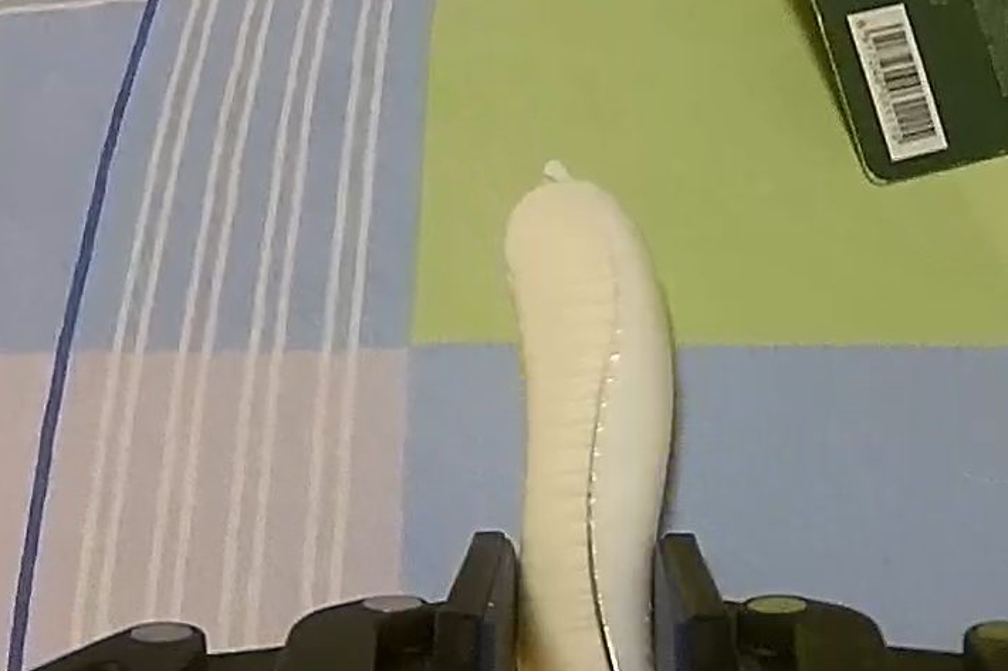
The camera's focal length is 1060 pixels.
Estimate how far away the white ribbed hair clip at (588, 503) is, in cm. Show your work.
True size ≈ 2.1 cm
Edges: (522, 506), (667, 501)
Size in pixels = sqrt((667 - 522)^2 + (506 - 501)^2) = 145 px
Depth = focal length * true size / size in pixels = 1060 * 2.1 / 145 = 15.4 cm
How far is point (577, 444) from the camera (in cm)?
15.7
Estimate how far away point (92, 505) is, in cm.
17.8
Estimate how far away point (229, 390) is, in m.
0.19
